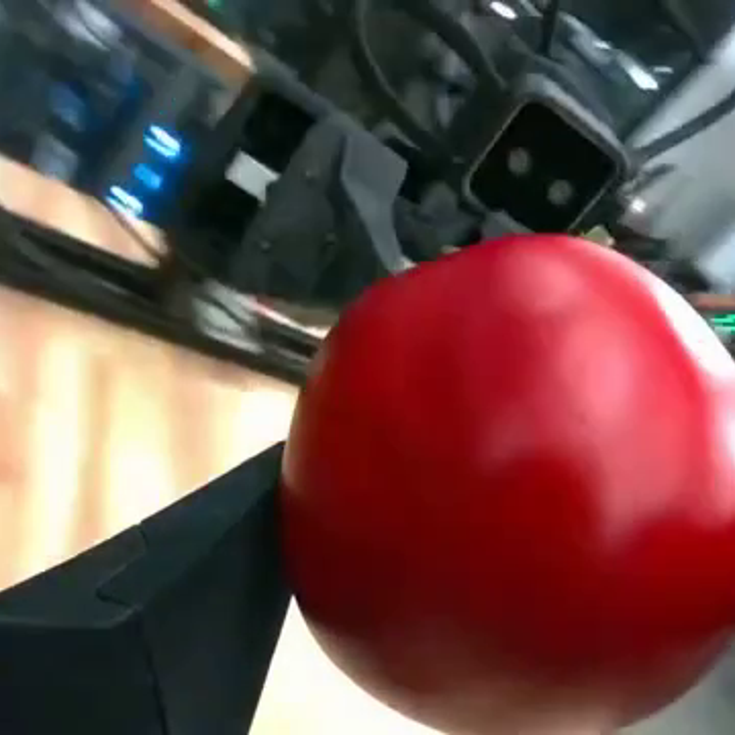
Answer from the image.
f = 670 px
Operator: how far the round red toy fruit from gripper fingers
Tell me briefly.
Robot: 3.8 centimetres in a straight line.
